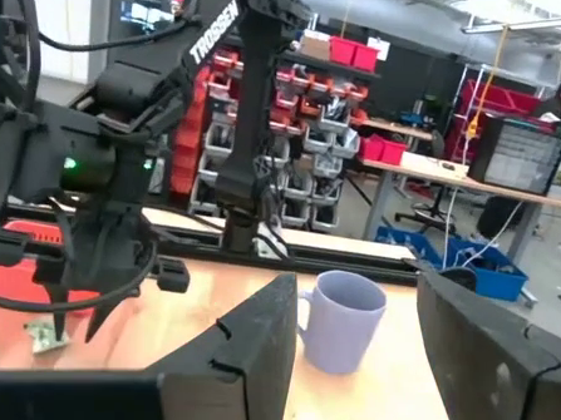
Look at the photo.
### How far forward until the jaws are level with the blue cup seen at (347, 294)?
34.2 cm

### Where does the blue cup seen at (347, 294) lie vertically with respect to the gripper's line of approach, according to the wrist camera?
down 20.7 cm

